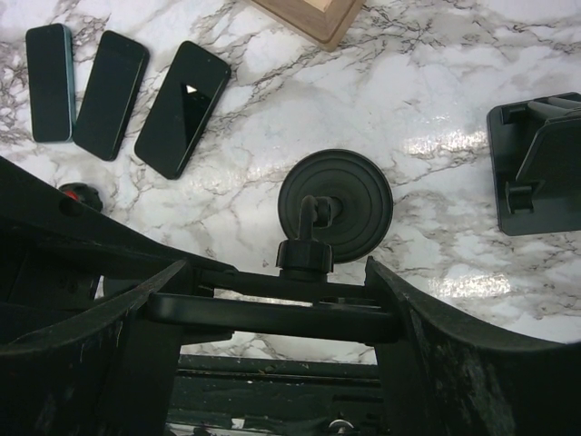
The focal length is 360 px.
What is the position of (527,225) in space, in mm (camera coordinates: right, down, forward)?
(203, 5, 305)

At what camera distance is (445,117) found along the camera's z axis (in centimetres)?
32.7

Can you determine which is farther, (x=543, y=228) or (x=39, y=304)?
(x=543, y=228)

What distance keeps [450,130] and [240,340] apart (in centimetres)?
31.3

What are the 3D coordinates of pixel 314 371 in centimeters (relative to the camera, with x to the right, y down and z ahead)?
(2.3, 16.5, 38.5)

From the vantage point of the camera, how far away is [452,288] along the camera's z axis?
13.21 inches

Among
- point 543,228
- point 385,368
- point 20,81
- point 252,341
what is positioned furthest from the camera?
point 20,81

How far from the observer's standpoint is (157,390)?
107mm

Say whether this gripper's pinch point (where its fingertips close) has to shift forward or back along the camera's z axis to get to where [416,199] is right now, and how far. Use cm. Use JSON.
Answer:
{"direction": "forward", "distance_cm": 19.1}

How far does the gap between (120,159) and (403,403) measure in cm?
44.2

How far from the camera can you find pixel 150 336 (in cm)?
10.3

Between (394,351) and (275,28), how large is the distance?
36.0cm

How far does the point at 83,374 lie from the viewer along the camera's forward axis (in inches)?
2.79

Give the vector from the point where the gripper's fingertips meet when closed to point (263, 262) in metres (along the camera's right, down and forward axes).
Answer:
(-0.026, 0.027, 0.243)

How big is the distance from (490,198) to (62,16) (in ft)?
1.806

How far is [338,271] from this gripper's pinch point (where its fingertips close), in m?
0.228

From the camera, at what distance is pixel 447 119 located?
1.072 ft

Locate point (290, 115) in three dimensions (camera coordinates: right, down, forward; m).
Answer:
(-0.003, -0.108, 0.372)

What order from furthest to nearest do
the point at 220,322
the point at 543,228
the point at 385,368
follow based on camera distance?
the point at 543,228 → the point at 385,368 → the point at 220,322

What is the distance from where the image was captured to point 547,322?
313 millimetres

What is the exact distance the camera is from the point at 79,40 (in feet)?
1.470

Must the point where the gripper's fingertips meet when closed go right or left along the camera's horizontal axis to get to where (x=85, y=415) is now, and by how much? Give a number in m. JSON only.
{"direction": "left", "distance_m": 0.036}

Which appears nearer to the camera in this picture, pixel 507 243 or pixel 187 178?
pixel 507 243

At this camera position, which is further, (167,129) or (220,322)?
(167,129)

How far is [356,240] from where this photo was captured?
34.3cm

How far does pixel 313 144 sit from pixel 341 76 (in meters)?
0.072

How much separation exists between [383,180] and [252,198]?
141mm
